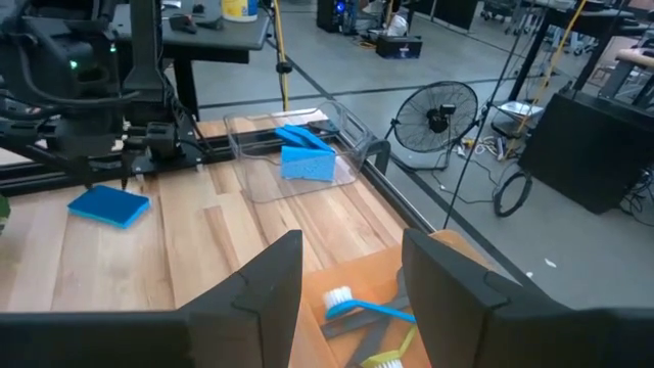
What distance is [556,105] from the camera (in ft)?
6.659

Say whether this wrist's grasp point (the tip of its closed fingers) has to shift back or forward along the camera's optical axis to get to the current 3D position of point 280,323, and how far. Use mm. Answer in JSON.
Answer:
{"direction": "back", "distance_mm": 38}

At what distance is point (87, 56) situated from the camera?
0.336 m

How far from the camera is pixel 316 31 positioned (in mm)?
4883

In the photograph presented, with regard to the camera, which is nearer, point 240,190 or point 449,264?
point 449,264

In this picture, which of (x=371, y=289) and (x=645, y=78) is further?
(x=645, y=78)

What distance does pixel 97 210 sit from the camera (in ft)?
1.743

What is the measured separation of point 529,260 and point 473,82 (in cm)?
262.8

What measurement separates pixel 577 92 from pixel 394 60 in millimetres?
2361

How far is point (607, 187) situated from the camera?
6.343 ft

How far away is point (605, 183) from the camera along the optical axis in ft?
6.336

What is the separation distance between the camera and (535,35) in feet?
8.836

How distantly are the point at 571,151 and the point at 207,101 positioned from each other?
265.5 cm

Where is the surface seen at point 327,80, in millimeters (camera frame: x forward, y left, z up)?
(3390, -32, 1081)

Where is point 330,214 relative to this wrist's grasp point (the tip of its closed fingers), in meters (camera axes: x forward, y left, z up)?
(0.483, -0.001, -0.032)

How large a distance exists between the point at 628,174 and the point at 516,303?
243.3 centimetres

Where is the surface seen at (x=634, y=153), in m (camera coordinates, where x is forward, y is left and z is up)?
(1.788, -1.688, 0.175)

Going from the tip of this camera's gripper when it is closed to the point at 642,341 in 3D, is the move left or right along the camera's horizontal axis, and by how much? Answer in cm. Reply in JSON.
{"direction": "right", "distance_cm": 2.4}

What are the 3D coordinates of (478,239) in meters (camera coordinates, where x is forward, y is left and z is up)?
(1.776, -0.832, -0.290)

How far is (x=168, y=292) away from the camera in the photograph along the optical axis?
0.438 metres

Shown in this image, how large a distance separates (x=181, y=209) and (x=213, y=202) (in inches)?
2.07

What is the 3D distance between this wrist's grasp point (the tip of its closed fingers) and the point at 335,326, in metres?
0.345

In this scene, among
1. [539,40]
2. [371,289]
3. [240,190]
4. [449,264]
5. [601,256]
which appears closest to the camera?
[449,264]

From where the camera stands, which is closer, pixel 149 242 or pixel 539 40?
pixel 149 242

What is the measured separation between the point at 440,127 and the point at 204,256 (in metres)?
1.909

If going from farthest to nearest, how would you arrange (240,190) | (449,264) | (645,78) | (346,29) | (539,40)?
1. (346,29)
2. (539,40)
3. (645,78)
4. (240,190)
5. (449,264)

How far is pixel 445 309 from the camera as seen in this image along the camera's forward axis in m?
0.078
